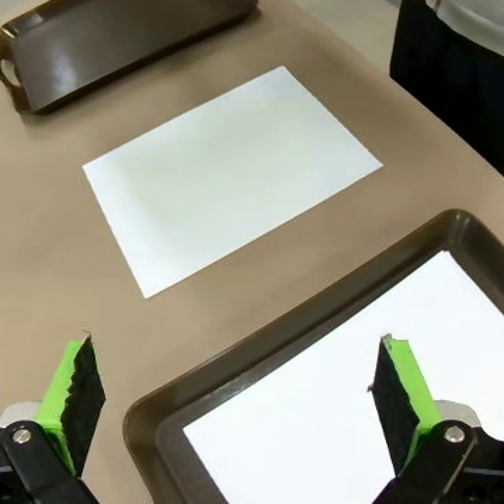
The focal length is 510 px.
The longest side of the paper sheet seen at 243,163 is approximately 29.1 cm.
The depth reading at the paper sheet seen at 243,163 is 57.9 cm.
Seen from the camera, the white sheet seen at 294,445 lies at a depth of 39.3 cm.
